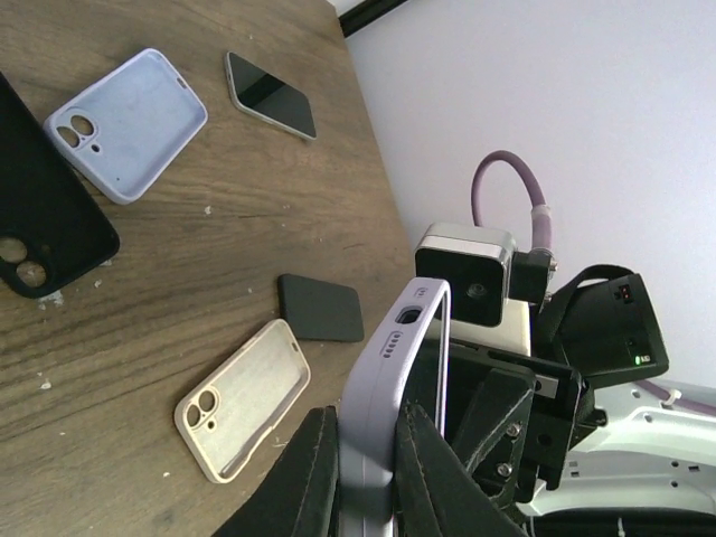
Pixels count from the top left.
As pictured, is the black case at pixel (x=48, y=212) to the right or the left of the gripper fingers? left
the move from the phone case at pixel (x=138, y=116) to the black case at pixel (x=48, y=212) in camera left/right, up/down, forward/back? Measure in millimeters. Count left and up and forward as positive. 17, -90, -80
